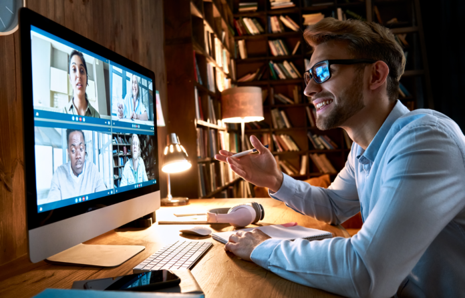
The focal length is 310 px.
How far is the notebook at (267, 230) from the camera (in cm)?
99.9
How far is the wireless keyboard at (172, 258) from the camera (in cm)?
78.1
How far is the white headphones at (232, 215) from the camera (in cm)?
116.2
